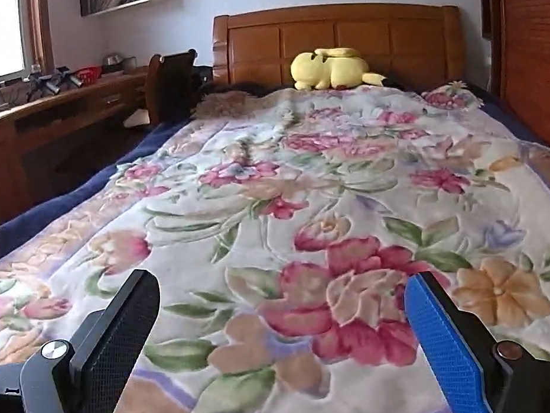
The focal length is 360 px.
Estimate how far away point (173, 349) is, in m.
0.395
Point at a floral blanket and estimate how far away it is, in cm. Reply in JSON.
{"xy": [283, 409], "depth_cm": 30.3}
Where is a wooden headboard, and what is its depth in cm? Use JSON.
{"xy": [410, 43], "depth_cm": 182.7}
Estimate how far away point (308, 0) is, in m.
1.936
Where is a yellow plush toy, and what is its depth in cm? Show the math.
Position in the image: (338, 67)
Endpoints: (290, 71), (366, 66)
Apparent size = sqrt((366 - 290)^2 + (71 - 66)^2) = 76 px
Real size ≈ 37.7 cm
Distance = focal length * real size / apparent size = 360 * 37.7 / 76 = 178.6 cm
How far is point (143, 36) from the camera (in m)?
2.178
